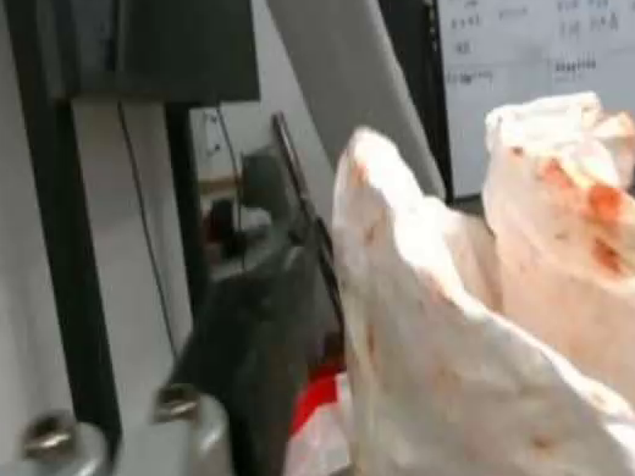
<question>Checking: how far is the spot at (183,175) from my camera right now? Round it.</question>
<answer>127 cm from the camera.</answer>
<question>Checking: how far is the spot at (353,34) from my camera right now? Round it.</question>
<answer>149 cm from the camera.</answer>
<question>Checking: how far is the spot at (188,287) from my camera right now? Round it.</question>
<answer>132 cm from the camera.</answer>
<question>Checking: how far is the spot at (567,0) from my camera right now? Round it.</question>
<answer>251 cm from the camera.</answer>
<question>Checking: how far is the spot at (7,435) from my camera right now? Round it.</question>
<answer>78 cm from the camera.</answer>
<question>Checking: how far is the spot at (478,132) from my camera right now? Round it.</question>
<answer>260 cm from the camera.</answer>
